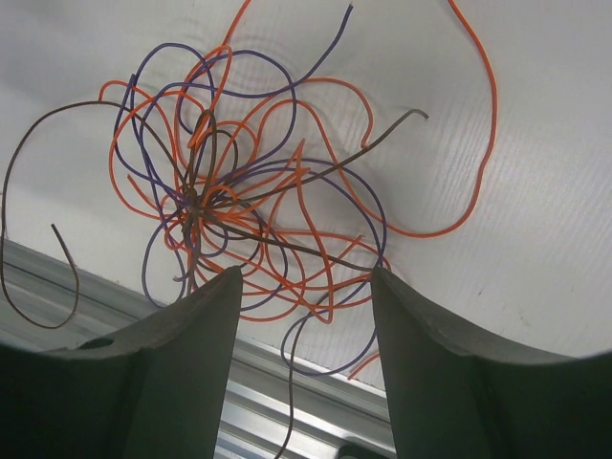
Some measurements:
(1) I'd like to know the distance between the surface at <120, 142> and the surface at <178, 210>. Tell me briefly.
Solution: Around 2.4 inches, point to point.
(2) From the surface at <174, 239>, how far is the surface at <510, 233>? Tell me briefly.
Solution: Straight line: 8.4 inches.
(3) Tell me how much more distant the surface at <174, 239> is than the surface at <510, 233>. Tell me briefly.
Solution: 2.0 inches, approximately.
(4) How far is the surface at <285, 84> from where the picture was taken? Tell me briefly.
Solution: It's roughly 8.8 inches from the lens.
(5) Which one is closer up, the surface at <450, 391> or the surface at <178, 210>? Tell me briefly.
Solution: The surface at <450, 391> is the nearer one.
